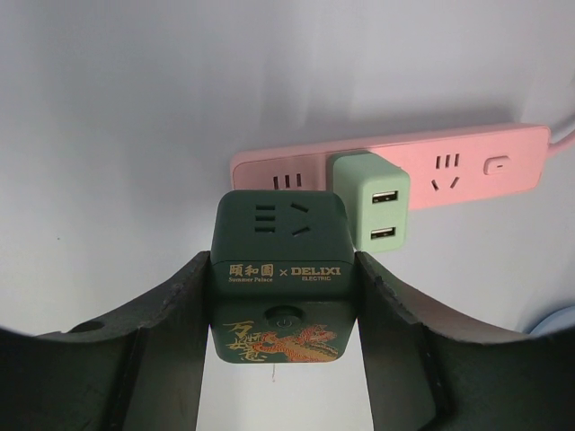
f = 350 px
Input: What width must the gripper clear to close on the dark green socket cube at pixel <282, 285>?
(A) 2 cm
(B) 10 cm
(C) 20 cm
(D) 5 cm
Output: D
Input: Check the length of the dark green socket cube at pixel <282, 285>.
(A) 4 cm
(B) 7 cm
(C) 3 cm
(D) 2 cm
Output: B
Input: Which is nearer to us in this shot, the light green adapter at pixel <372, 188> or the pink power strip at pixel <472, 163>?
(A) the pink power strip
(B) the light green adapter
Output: B
